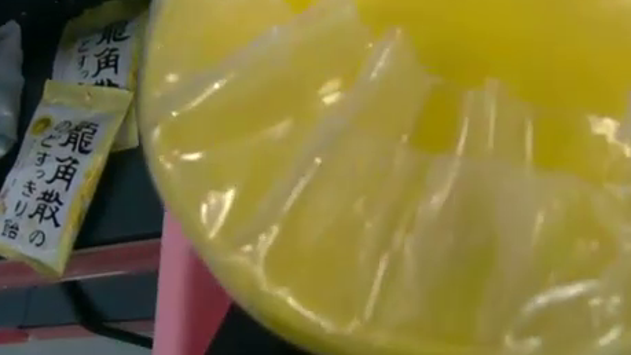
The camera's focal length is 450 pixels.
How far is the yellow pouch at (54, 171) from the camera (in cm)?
44.5
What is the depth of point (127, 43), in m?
0.484
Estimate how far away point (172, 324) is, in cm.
13.9
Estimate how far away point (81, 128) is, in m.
0.456
